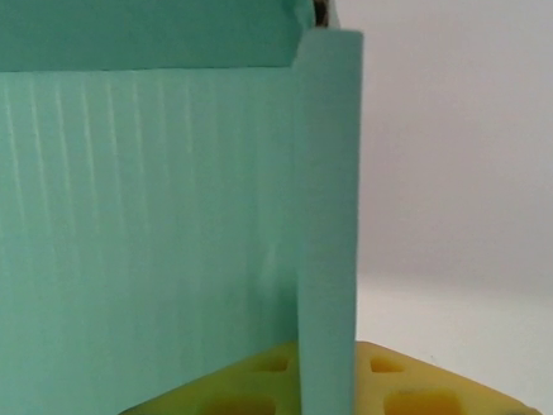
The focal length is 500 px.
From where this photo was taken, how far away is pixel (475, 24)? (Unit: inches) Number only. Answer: 12.5
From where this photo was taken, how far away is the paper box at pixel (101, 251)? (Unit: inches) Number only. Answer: 5.2
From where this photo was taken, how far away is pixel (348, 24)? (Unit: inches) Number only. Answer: 13.5
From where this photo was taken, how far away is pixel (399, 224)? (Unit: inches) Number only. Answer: 10.8
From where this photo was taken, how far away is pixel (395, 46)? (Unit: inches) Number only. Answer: 12.9
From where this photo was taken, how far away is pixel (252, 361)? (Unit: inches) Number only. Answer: 3.3
